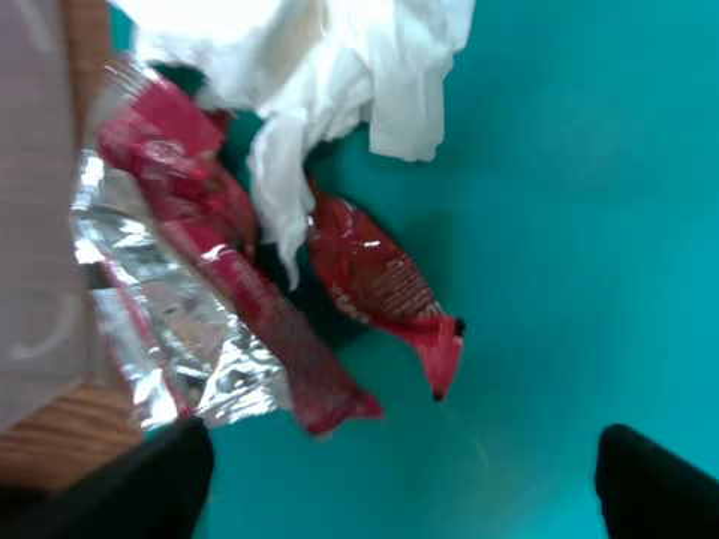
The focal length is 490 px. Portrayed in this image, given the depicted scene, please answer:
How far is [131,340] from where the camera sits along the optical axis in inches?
5.56

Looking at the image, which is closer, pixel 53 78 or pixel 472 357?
pixel 472 357

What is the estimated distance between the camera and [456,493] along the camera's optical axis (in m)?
0.178

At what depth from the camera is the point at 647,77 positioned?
0.140m

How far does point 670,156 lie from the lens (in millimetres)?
142

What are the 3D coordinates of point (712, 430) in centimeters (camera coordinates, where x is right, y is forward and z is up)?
(11.9, 15.1, -5.4)

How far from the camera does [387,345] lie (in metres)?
0.175

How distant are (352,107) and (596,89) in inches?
3.01

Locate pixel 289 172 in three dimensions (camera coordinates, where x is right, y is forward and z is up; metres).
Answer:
(-0.019, 0.137, 0.027)

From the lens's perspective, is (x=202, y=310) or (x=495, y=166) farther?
(x=495, y=166)

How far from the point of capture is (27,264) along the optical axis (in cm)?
21.0

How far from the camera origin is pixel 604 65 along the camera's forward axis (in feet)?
0.466

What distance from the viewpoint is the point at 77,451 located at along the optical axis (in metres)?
0.222

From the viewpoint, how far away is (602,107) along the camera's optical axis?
14.4cm

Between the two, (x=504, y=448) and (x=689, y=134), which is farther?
(x=504, y=448)

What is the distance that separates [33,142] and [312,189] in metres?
0.116

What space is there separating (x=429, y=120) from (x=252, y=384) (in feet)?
0.288

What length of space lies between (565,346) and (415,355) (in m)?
0.052

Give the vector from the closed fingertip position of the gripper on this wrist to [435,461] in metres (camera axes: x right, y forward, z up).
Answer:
(0.020, 0.084, -0.038)

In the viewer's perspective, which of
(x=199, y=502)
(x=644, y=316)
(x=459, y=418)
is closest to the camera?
(x=199, y=502)

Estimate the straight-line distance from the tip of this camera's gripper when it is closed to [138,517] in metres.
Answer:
0.046

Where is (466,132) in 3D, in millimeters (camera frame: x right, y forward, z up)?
(35, 156, 45)

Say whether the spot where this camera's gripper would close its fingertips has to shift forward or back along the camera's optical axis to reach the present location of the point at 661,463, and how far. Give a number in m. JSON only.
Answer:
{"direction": "back", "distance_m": 0.024}

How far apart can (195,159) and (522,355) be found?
12.0 cm

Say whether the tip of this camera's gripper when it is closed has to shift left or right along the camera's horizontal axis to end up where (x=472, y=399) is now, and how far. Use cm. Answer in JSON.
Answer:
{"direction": "right", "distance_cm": 3.2}

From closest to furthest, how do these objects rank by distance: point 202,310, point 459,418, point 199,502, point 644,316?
point 199,502 → point 202,310 → point 644,316 → point 459,418

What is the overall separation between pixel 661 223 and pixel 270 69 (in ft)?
0.416
